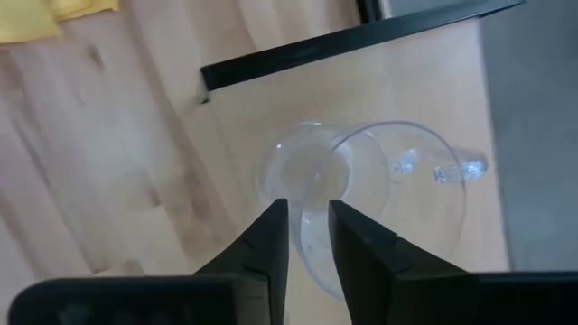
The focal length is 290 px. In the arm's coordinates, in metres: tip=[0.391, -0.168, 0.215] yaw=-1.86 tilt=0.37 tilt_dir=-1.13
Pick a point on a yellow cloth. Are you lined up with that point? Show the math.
Yellow cloth: pixel (29, 16)
Spot straight below the gripper: (271, 177)
Error right in the picture ≈ -0.175 m
Error up in the picture ≈ 0.122 m
Picture right, in the arm's axes = (cos(yaw), sin(yaw)) = (cos(-1.86), sin(-1.86)) = (-0.285, -0.958)
Picture up, in the arm's axes = (-sin(yaw), cos(yaw)) = (0.958, -0.285)
Move = error right * picture right + error up * picture up = -0.175 * (-0.285, -0.958) + 0.122 * (0.958, -0.285) = (0.167, 0.133) m
Target = tip + move = (0.391, -0.168) + (0.167, 0.133) = (0.558, -0.035) m
Length of the move = sqrt(0.167^2 + 0.133^2) = 0.213 m
Lined up (within 0.02 m)? 0.213 >= 0.02, so no
